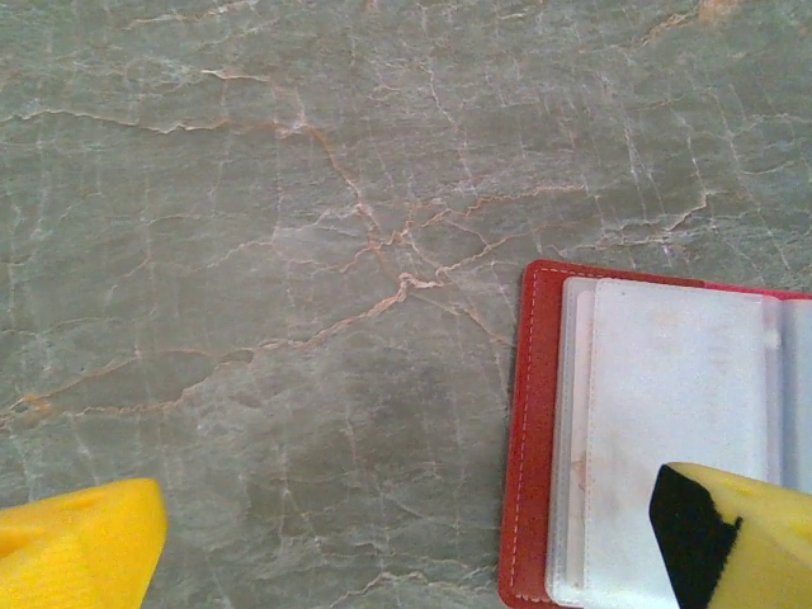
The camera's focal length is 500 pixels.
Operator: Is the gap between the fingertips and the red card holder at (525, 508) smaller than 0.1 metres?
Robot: yep
